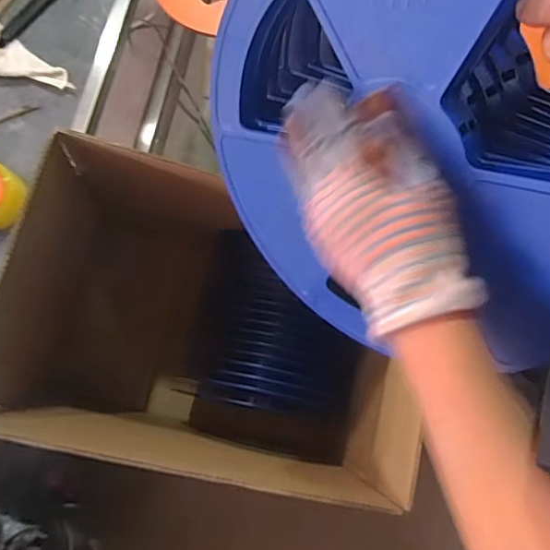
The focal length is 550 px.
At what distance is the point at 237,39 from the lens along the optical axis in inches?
15.23

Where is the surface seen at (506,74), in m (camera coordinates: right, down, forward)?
(0.164, -0.142, 0.363)

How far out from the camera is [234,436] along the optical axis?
1.09 m

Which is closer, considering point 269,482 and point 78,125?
point 269,482

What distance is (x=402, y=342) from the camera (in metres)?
0.34

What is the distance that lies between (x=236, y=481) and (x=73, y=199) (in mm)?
502

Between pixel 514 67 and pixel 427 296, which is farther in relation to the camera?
pixel 514 67

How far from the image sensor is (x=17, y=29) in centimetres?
94.7

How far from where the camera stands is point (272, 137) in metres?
0.41

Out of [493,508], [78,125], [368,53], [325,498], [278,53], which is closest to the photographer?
[493,508]

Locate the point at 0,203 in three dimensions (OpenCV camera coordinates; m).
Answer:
(-0.414, -0.113, 0.875)

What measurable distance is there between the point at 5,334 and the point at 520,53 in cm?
73.3

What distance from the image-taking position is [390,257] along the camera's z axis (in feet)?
1.05

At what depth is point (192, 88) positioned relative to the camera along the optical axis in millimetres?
1278

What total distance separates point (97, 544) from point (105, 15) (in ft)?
3.19

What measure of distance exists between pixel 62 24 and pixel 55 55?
63 millimetres

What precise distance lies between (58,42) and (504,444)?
944 mm

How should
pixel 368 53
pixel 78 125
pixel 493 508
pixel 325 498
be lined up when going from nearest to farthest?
pixel 493 508
pixel 368 53
pixel 325 498
pixel 78 125

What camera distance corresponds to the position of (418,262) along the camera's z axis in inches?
12.44

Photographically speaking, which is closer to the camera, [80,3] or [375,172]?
[375,172]

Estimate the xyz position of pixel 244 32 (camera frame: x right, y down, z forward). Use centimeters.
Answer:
(-2.2, -17.4, 38.1)

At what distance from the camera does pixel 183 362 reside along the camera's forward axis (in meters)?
1.18

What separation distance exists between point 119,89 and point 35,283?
684mm
